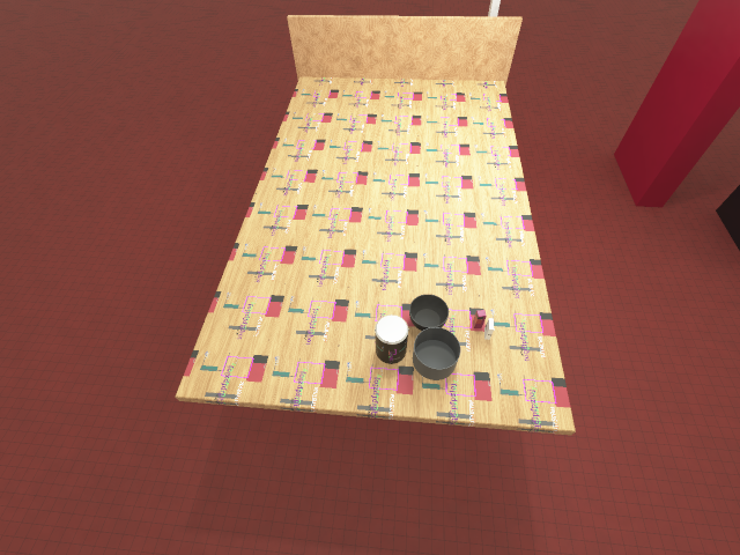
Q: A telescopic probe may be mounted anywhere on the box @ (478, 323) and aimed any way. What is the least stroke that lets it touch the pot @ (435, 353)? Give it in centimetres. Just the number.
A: 8.1
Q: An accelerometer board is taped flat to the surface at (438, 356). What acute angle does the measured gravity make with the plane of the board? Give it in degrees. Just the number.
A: 90
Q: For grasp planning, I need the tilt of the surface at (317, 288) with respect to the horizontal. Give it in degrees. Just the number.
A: 0
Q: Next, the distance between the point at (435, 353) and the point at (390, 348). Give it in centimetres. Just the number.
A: 14.1
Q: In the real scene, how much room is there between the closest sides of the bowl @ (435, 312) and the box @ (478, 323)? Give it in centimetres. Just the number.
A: 6.5
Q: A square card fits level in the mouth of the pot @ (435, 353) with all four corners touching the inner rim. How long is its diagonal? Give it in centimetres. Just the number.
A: 10.2
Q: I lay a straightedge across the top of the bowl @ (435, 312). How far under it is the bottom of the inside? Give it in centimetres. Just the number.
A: 4.5
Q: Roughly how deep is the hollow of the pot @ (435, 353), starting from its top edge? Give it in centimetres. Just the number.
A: 6.1
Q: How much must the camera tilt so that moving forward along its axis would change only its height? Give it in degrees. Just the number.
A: 36
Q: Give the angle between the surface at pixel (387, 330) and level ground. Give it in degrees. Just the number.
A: 0
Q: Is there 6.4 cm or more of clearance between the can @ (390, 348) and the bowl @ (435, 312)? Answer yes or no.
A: No.
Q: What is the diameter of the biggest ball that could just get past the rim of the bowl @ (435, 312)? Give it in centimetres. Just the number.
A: 9.1
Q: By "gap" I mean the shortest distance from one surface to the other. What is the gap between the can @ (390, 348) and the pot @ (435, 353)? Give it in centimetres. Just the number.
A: 1.6
